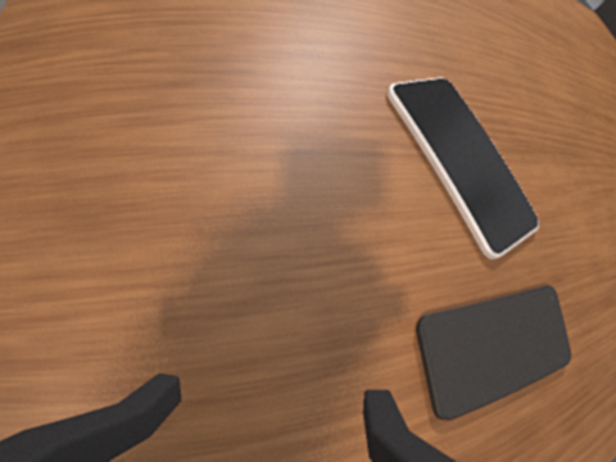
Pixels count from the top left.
What's the depth to the phone at (490, 349) (centimetres)? Number only. 21.5
What's the depth to the surface at (347, 327) (centimetres)? Number only. 20.5
What's the depth to the surface at (598, 17) (centimetres)? Number only. 71.6
What's the depth to the surface at (211, 454) (centimetres)? Number only. 16.1
